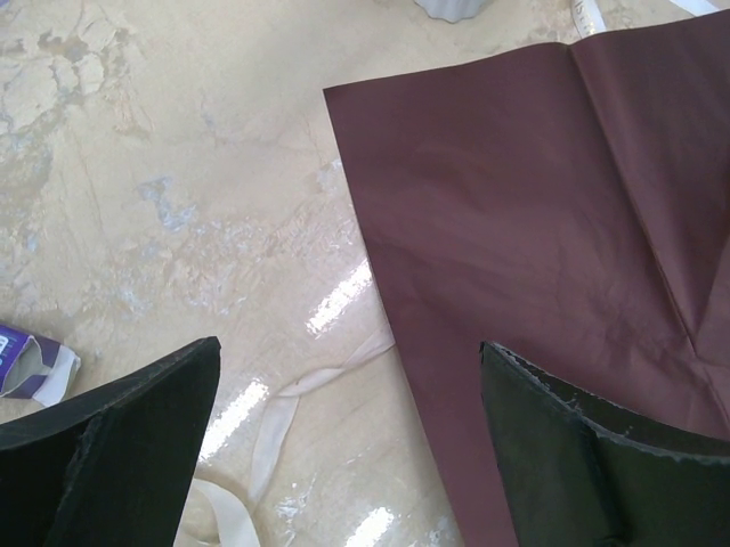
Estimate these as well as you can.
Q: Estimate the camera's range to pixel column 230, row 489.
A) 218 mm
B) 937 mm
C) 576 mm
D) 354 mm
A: D)
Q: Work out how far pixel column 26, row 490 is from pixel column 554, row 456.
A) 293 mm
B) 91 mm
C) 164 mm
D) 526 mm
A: B)
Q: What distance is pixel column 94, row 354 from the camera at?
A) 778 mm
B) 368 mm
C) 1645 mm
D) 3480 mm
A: B)
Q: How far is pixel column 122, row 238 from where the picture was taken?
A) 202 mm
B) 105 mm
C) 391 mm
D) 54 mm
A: C)
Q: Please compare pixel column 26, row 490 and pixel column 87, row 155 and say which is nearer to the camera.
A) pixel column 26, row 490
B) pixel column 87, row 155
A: A)
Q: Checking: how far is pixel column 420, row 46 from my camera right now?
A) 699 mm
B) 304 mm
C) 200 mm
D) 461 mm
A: D)
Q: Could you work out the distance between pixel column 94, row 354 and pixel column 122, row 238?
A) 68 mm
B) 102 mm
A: B)
